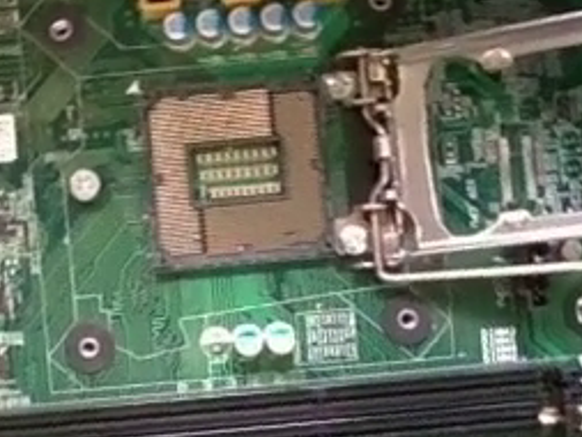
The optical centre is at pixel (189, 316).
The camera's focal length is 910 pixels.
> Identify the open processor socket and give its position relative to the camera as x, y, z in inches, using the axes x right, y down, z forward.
(0.5, -1.3, 8.4)
